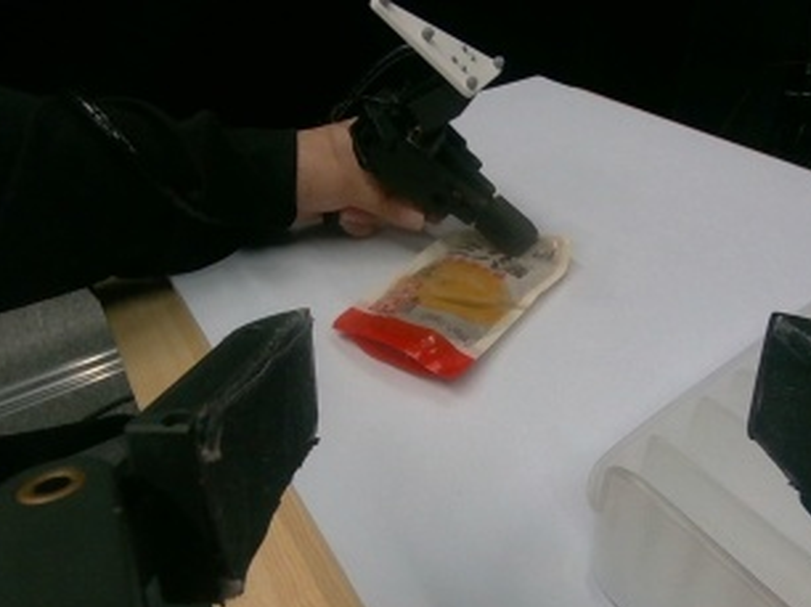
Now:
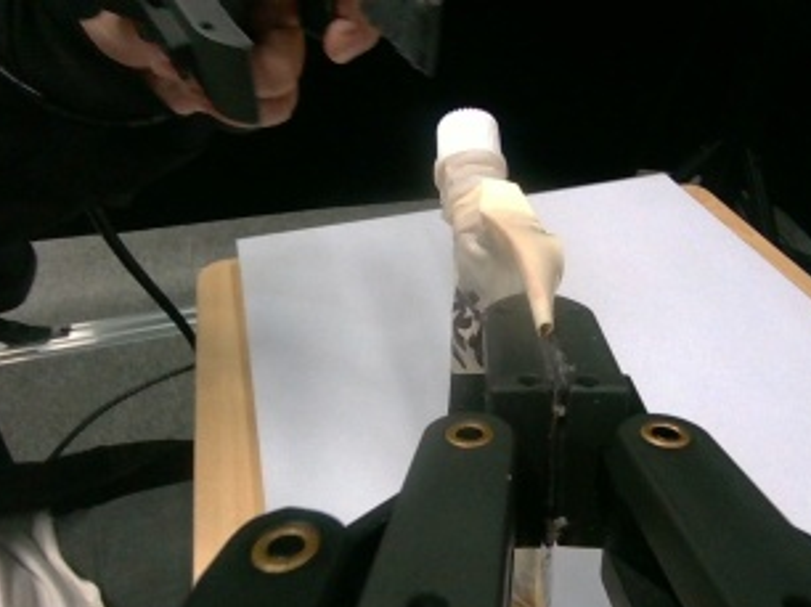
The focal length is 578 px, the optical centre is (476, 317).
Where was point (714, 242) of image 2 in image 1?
[603, 111]
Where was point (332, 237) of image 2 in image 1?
hidden
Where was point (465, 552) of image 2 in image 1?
on the gripper
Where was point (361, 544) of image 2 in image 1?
on the gripper
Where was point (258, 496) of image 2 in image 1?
hidden
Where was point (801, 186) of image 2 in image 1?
hidden
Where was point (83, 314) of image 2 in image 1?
out of view
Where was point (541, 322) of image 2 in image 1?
moved
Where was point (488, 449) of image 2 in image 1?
on the gripper
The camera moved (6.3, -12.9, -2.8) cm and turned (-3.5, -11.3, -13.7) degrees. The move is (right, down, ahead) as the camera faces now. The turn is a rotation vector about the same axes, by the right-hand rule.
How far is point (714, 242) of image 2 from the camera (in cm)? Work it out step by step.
In image 1: (603, 111)
Lens distortion: small
With the camera's turn undone = (603, 111) rotated by (3.5, 11.3, 13.7) degrees = (789, 107)
Parallax in y = 107 − 242 = -135 px
Pixels from centre = 107 − 317 = -210 px
Depth = (focal length × move down − pixels from centre × move ahead) ÷ parallax = (578 × (-12.9) − (-210) × (-2.8)) ÷ (-135) = (-7456.2 − 588) ÷ (-135) = -8044.2 ÷ (-135) = 59.6 cm
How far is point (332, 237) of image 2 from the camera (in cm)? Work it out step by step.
In image 1: hidden, so can't triangulate
Depth ≈ 58.6 cm
